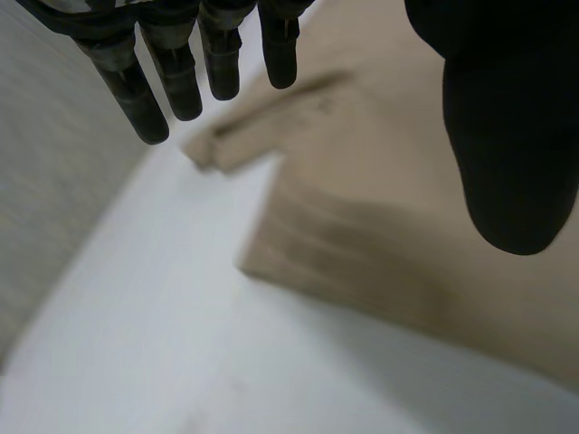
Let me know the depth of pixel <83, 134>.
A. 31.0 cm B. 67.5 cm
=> B. 67.5 cm
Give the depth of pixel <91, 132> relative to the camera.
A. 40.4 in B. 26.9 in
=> B. 26.9 in
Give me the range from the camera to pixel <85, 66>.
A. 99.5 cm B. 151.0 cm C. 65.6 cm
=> C. 65.6 cm
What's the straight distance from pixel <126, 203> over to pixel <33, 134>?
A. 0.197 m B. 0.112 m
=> A. 0.197 m
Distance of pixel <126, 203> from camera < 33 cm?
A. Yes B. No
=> B. No
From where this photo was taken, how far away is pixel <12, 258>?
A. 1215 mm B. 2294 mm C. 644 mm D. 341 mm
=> C. 644 mm
